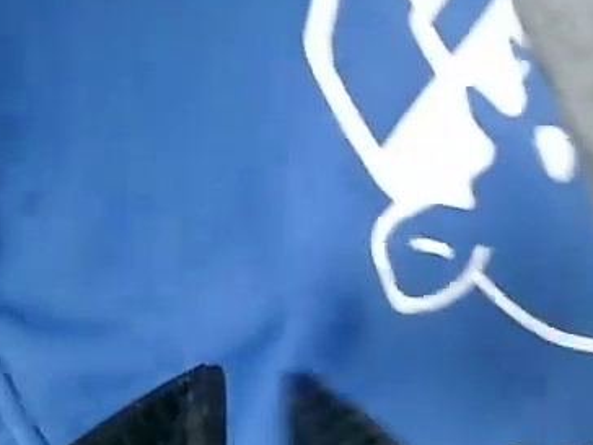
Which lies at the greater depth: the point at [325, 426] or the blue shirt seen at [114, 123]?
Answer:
The blue shirt seen at [114, 123].
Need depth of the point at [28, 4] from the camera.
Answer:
Roughly 14.3 cm.
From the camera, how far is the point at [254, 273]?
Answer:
Roughly 16.1 cm.
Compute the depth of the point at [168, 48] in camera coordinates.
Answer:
Roughly 14.6 cm.
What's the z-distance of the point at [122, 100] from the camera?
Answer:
Roughly 14.9 cm.
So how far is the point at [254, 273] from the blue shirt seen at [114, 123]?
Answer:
Roughly 4.3 cm.
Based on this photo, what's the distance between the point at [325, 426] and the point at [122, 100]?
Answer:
Roughly 7.7 cm.
